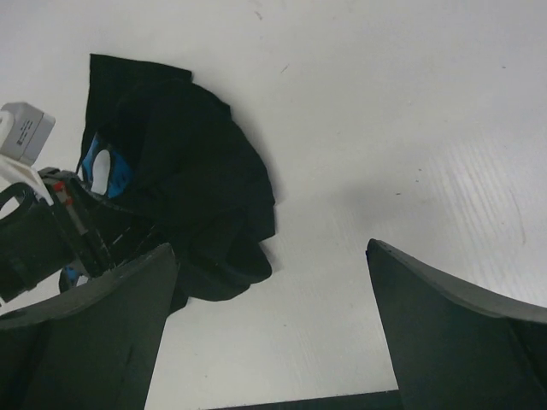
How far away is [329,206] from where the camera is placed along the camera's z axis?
0.338 metres

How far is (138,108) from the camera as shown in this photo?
387 mm

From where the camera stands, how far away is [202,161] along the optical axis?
13.44 inches

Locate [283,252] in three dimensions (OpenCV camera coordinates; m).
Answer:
(0.010, 0.046, 0.361)

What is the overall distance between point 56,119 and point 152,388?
418 millimetres

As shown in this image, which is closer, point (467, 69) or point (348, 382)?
point (467, 69)

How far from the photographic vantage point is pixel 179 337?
0.427 meters

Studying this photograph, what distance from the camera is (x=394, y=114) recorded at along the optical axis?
0.308m

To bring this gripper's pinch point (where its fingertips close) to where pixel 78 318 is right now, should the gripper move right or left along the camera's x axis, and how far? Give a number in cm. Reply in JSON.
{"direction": "left", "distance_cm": 4.4}

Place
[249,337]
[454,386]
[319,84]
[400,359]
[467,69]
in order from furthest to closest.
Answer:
[249,337], [319,84], [467,69], [400,359], [454,386]

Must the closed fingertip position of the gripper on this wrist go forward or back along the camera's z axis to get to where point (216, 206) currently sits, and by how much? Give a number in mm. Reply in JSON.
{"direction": "forward", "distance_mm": 189}

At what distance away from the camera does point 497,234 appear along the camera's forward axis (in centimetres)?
28.0

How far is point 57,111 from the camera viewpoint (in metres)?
0.499

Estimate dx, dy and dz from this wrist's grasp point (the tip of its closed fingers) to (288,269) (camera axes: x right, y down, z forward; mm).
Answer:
(16, 47, 210)

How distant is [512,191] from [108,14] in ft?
1.708

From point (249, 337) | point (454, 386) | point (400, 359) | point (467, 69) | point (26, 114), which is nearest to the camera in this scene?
point (454, 386)

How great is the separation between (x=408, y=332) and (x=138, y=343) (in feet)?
0.284

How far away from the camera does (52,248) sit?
0.864 ft

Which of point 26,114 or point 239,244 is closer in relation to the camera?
point 26,114

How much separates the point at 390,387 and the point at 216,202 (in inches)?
9.85

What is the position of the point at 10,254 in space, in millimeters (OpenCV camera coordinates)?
(-194, 33, 243)

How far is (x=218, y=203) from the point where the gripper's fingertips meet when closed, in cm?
19.8

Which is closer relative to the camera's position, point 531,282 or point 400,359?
point 400,359

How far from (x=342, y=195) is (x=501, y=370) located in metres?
0.274

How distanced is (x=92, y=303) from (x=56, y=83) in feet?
1.785

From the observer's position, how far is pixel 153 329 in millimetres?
120

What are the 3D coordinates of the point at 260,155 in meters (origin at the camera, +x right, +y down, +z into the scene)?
(-0.016, -0.059, 0.366)
